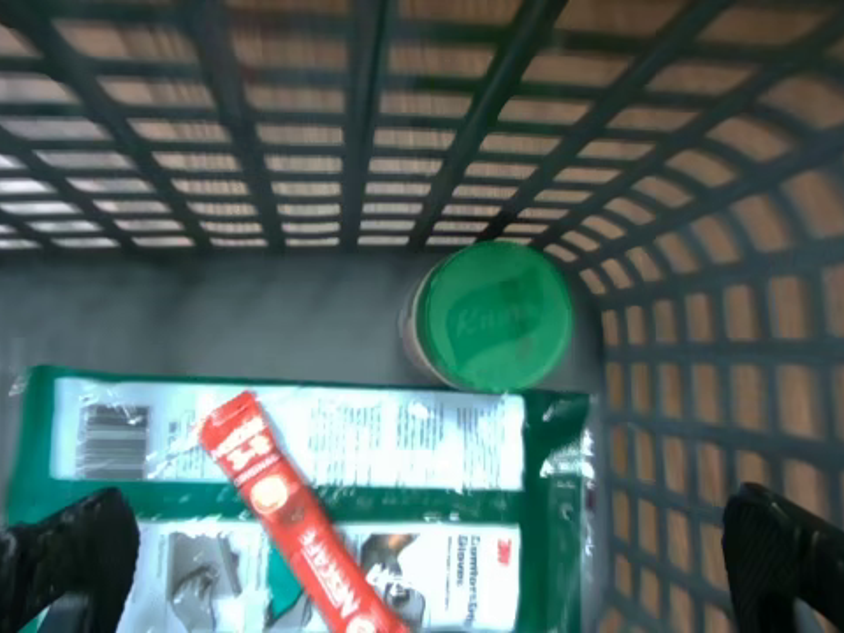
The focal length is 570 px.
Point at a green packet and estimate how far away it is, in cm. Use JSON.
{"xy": [414, 456], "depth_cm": 30.1}
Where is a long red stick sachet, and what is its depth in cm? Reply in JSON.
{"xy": [238, 438], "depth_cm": 28.6}
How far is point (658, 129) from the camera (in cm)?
17.5
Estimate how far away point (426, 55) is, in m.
0.14
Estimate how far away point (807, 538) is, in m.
0.08
